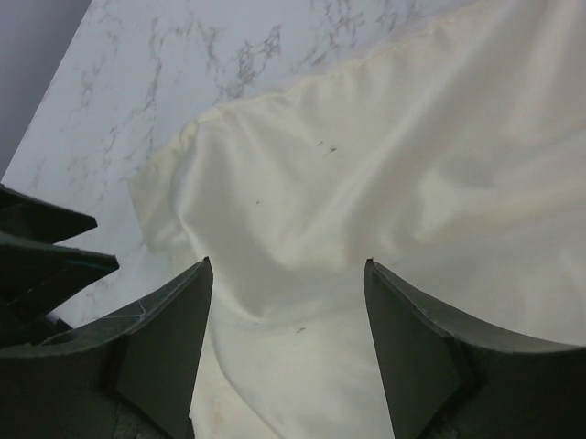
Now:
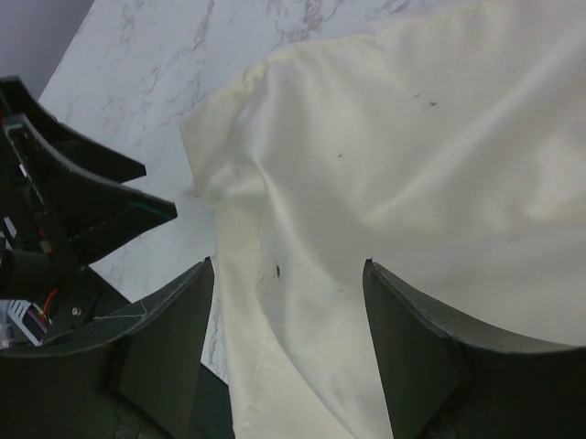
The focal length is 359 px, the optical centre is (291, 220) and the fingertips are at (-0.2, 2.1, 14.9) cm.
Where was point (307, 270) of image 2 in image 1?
[231, 308]
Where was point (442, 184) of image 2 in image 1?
[343, 220]
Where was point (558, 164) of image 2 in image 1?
[436, 192]
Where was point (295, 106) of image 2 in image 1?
[219, 161]
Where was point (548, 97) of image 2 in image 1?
[424, 137]
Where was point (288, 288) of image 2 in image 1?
[217, 325]
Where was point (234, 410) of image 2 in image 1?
out of view
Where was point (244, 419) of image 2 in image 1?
out of view
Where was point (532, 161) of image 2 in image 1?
[416, 191]
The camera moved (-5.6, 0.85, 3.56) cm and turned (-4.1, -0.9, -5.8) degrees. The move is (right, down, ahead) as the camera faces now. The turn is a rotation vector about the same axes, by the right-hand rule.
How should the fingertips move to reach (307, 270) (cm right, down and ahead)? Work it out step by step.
Match in image 1: (231, 308)
Lens distortion: small
Without the rotation = (231, 308) rotated by (4.1, 0.9, 5.8) degrees = (230, 275)
Shift in x = 230 - 307 = -77 px
Pixels from centre = 230 - 291 = -61 px
Depth = (focal length * move right - pixels from centre * move ahead) / shift = (359 * (-5.6) - (-61) * 3.56) / (-77) = (-2010.4 - (-217.16)) / (-77) = -1793.24 / (-77) = 23.3 cm
Right of the camera = (x - centre x) * depth / focal length = (307 - 291) * 23.3 / 359 = 1.0 cm
Down from the camera = (y - centre y) * depth / focal length = (270 - 220) * 23.3 / 359 = 3.2 cm
From the fingertips = (right, down, depth) - fingertips = (1.0, 3.2, 23.3) - (-0.2, 2.1, 14.9) = (1.2, 1.1, 8.4) cm
Would closing now pinch that exact spot? no
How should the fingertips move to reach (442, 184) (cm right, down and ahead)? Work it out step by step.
Match in image 1: (343, 220)
Lens distortion: small
Without the rotation = (343, 220) rotated by (4.1, 0.9, 5.8) degrees = (350, 200)
Shift in x = 350 - 442 = -92 px
Pixels from centre = 350 - 291 = 59 px
Depth = (focal length * move right - pixels from centre * move ahead) / shift = (359 * (-5.6) - 59 * 3.56) / (-92) = (-2010.4 - 210.04) / (-92) = -2220.44 / (-92) = 24.1 cm
Right of the camera = (x - centre x) * depth / focal length = (442 - 291) * 24.1 / 359 = 10.1 cm
Down from the camera = (y - centre y) * depth / focal length = (184 - 220) * 24.1 / 359 = -2.4 cm
From the fingertips = (right, down, depth) - fingertips = (10.1, -2.4, 24.1) - (-0.2, 2.1, 14.9) = (10.3, -4.5, 9.2) cm
Would closing now pinch that exact spot? no
